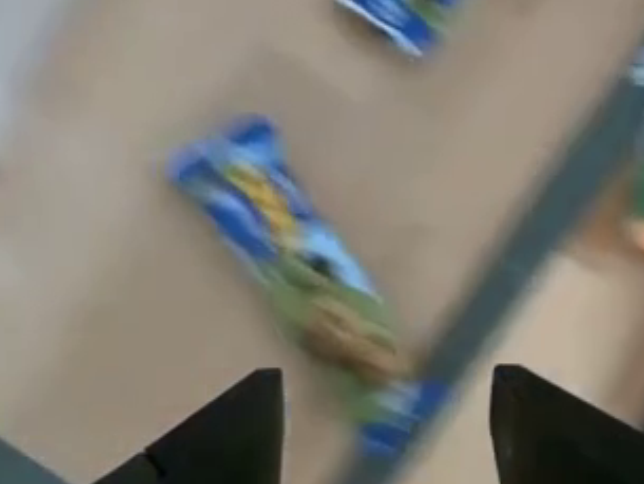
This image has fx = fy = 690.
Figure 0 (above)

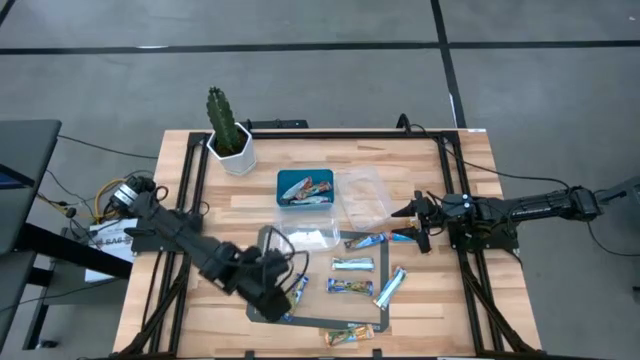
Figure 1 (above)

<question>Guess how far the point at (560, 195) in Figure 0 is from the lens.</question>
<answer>About 30.6 centimetres.</answer>
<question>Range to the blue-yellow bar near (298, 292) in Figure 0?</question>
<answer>About 26.2 centimetres.</answer>
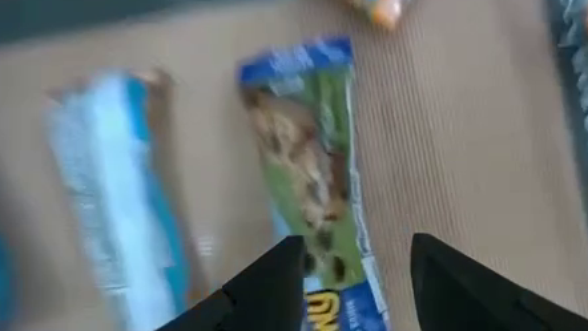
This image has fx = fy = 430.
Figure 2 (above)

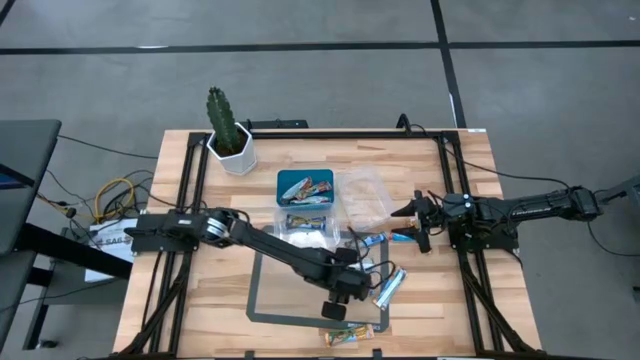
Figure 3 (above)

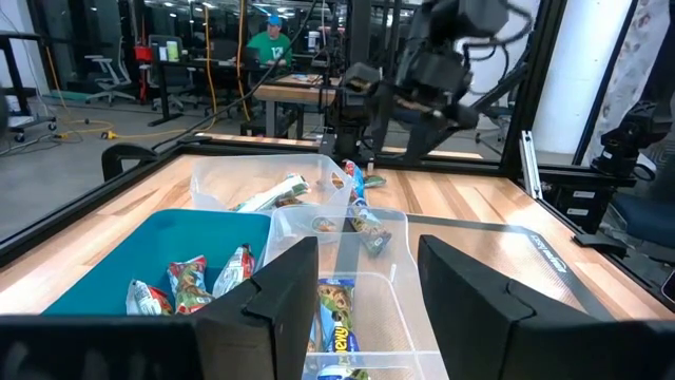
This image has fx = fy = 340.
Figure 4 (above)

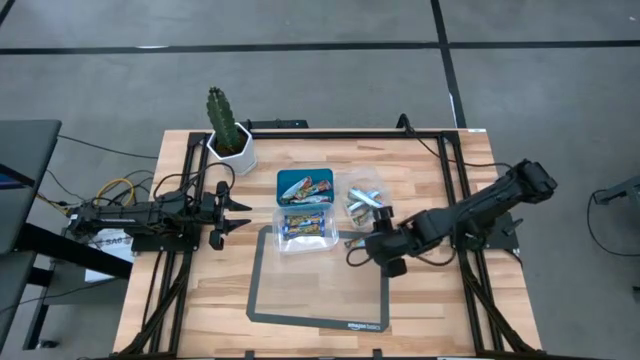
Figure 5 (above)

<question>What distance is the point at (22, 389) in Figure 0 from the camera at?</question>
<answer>The camera is 25.4 centimetres from the point at (22, 389) in Figure 0.</answer>
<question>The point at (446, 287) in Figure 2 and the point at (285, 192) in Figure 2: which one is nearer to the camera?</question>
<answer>The point at (446, 287) in Figure 2 is nearer.</answer>
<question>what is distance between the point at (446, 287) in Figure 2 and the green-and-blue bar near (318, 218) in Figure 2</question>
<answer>I get 6.8 centimetres.</answer>
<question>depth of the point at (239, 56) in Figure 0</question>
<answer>27.6 centimetres or so.</answer>
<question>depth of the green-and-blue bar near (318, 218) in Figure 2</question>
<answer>Around 14.4 centimetres.</answer>
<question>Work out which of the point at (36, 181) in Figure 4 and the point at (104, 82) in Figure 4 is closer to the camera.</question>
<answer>The point at (36, 181) in Figure 4 is in front.</answer>
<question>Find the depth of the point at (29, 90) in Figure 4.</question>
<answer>That's 344.9 centimetres.</answer>
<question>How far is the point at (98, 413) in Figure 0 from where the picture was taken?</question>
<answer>That's 26.0 centimetres.</answer>
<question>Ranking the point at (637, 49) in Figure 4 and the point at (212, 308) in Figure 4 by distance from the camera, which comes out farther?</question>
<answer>The farther one is the point at (637, 49) in Figure 4.</answer>
